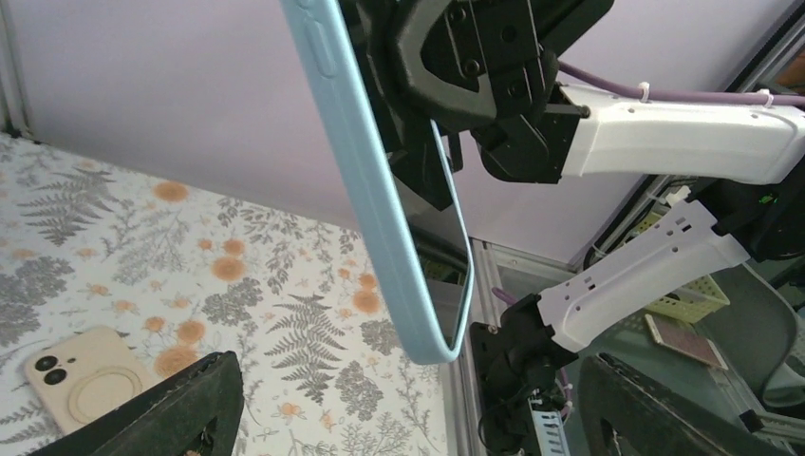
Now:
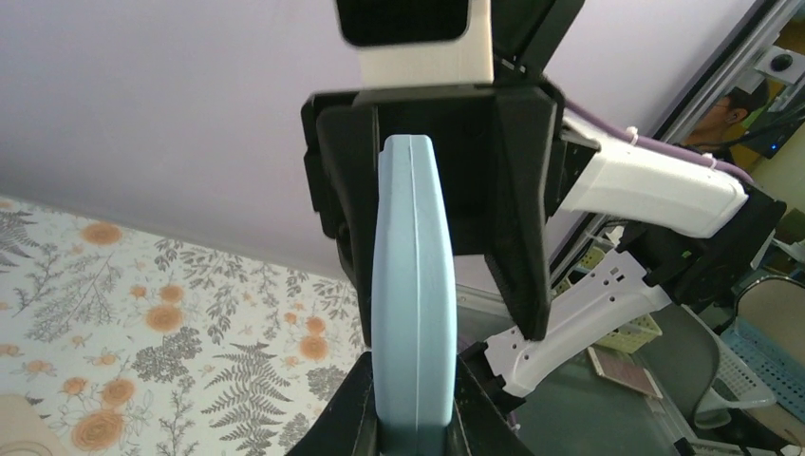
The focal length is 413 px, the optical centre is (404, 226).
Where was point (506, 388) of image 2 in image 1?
[555, 338]
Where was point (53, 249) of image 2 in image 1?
[130, 204]
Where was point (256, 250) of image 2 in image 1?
[310, 210]
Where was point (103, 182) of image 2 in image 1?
[170, 145]
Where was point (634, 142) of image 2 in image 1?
moved
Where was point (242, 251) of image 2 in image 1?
[297, 211]
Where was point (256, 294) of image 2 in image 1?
[311, 250]
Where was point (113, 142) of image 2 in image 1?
[178, 105]
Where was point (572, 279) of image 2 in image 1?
[629, 240]
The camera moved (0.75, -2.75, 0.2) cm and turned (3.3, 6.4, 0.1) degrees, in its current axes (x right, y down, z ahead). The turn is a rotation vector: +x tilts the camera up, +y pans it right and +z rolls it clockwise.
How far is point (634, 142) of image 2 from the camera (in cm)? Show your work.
Same point in image 1: it moved, so can't triangulate
Depth ≈ 30.9 cm
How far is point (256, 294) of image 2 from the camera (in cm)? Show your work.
Same point in image 1: (311, 250)
Lens distortion: small
With the camera's turn undone = (311, 250) rotated by (-3.3, -6.4, -0.1) degrees = (260, 275)
Parallax in y = 275 - 294 = -19 px
Pixels from centre = 275 - 226 = 49 px
Depth = (focal length * move down - pixels from centre * move ahead) / parallax = (413 * (-2.75) - 49 * 0.2) / (-19) = (-1135.75 - 9.8) / (-19) = -1145.55 / (-19) = 60.3 cm
